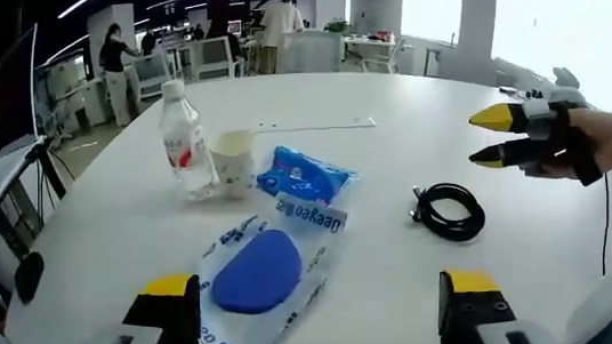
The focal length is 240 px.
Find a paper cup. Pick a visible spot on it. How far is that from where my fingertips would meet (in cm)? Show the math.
Where the fingertips would meet: at (314, 263), depth ≈ 12.4 cm
Paper cup: at (232, 149), depth ≈ 30.0 cm
Ahead = object depth - fingertip depth = 30.0 - 12.4 = 17.6 cm
Right of the fingertips ≈ -11.1 cm
Down from the fingertips ≈ -7.8 cm
Straight-line distance = √(ahead² + right² + down²) = √(17.6² + (-11.1)² + (-7.8)²) = 22.2 cm
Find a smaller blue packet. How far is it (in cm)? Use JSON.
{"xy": [297, 175], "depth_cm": 36.5}
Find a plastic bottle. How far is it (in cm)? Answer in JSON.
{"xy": [188, 156], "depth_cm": 28.4}
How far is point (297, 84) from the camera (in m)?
0.873
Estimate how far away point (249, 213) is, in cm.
31.5
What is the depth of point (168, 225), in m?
0.286
